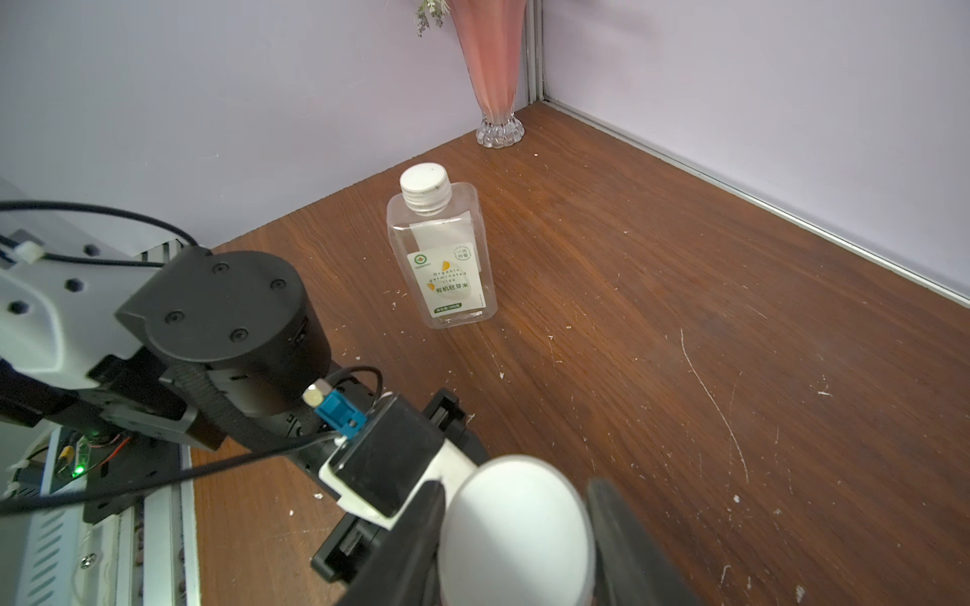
how far in front of the tool tip is the white cap located at (426, 186), along the approach
Measure in cm.
=> 22.3
Determine the lateral and vertical displacement of the end effector required to align it with the white cap located at (426, 186) in the gripper's frame. Measure in cm.
=> 6.3 left, then 4.6 up
